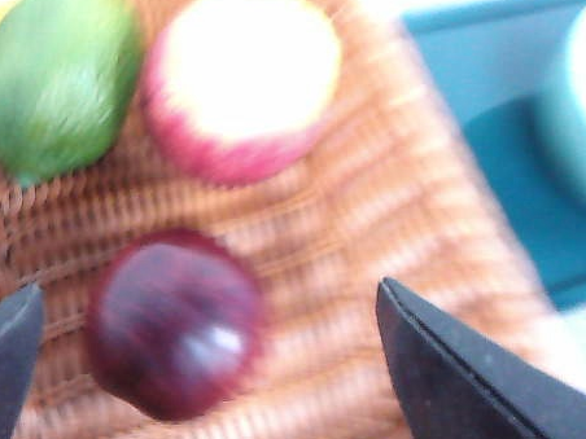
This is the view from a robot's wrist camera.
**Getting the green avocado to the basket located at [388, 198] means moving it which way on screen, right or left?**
right

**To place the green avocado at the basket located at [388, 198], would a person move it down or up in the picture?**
down

